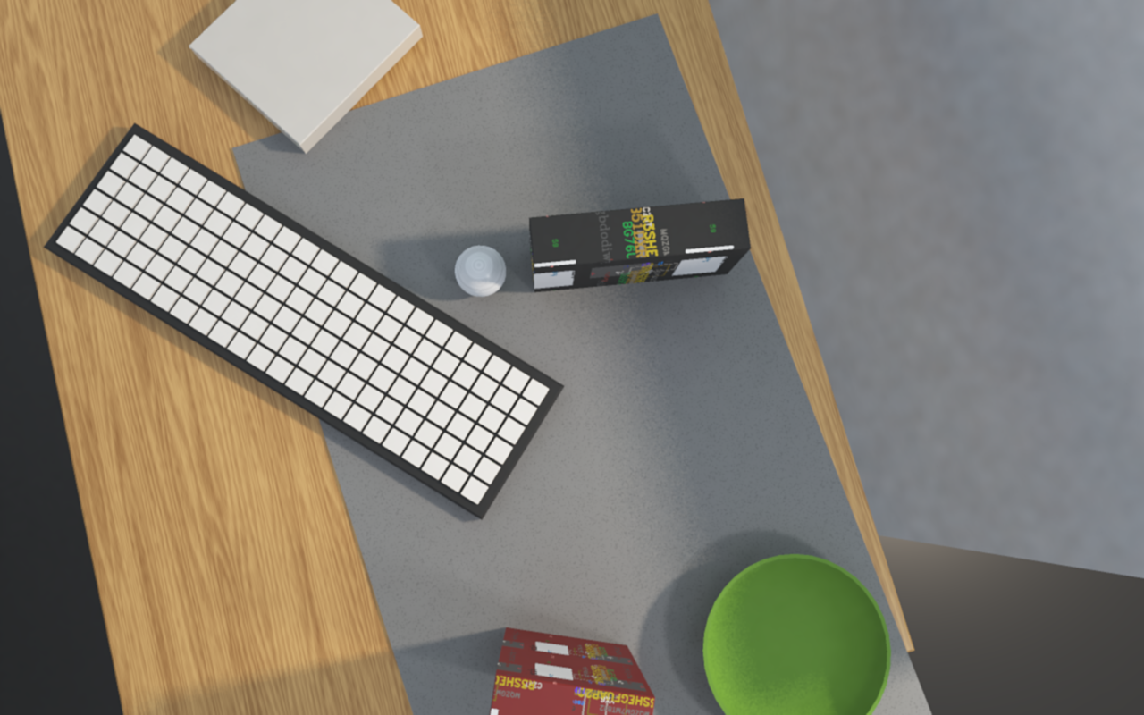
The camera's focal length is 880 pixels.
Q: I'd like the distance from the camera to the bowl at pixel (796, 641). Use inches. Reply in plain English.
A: The bowl at pixel (796, 641) is at a depth of 28.4 inches.
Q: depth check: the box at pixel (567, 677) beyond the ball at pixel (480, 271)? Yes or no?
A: No.
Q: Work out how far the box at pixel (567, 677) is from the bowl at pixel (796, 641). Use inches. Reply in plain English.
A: The direct distance between the box at pixel (567, 677) and the bowl at pixel (796, 641) works out to 9.7 inches.
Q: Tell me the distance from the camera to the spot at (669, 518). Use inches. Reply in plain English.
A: Seen from the camera, the spot at (669, 518) lies at a depth of 29.0 inches.
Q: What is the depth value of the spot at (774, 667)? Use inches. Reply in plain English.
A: The spot at (774, 667) sits 28.3 inches from the camera.
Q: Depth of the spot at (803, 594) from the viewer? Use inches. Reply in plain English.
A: Along the camera's viewing axis, the spot at (803, 594) is 28.6 inches out.
